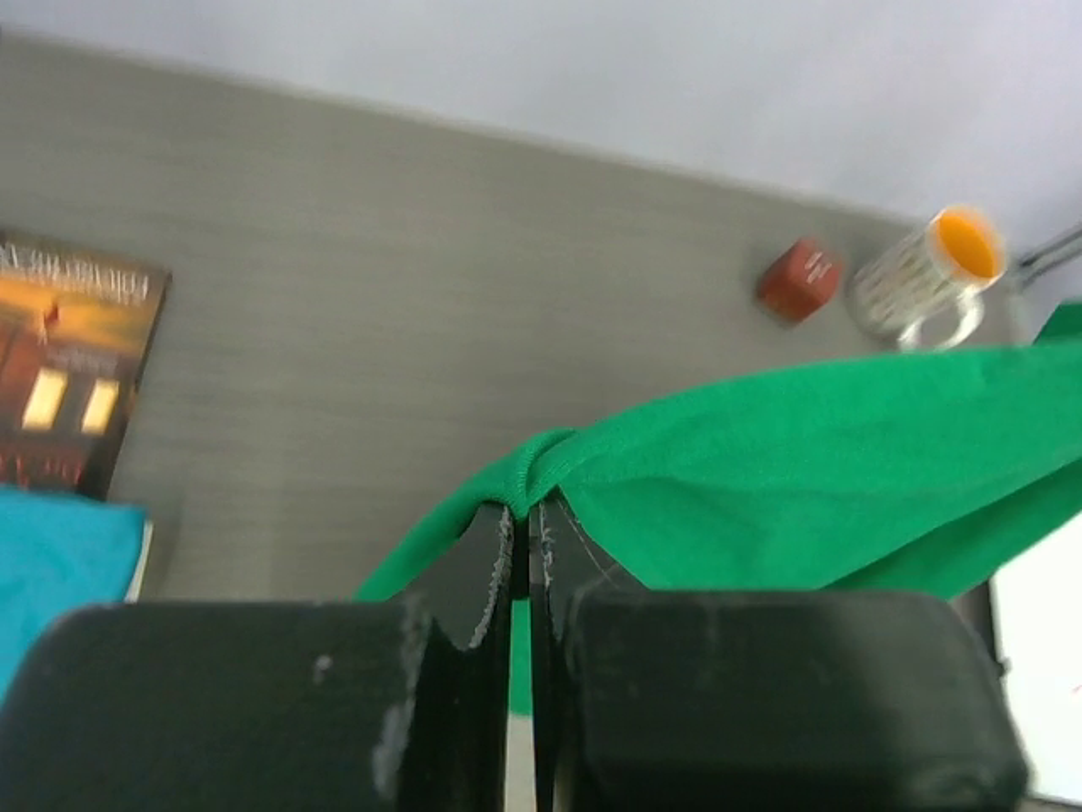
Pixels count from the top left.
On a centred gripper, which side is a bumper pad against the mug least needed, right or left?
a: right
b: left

b

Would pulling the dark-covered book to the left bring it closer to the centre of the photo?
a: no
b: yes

a

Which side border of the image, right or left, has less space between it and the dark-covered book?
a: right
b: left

b

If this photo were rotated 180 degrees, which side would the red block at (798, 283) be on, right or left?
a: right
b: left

b

